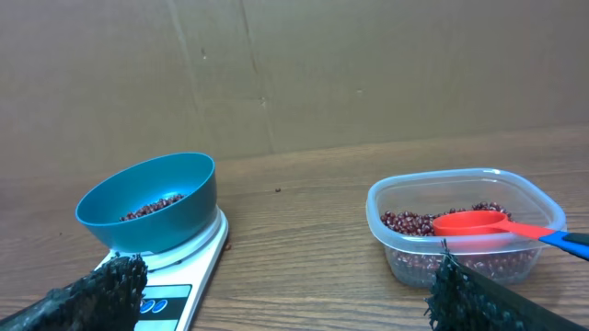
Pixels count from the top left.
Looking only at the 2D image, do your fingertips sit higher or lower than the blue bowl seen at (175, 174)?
In the 2D image, the fingertips appear lower than the blue bowl seen at (175, 174).
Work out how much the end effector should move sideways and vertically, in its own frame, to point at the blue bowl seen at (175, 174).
The sideways and vertical offset from the gripper's axis to the blue bowl seen at (175, 174) is 178 mm to the left and 129 mm down.
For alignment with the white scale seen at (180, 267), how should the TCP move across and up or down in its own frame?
Move the gripper 130 mm to the left and 179 mm down.
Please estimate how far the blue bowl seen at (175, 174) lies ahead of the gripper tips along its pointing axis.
That'd be 329 mm.
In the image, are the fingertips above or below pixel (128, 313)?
In the image, the fingertips are above pixel (128, 313).
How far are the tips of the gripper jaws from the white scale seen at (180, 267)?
Something like 292 mm.
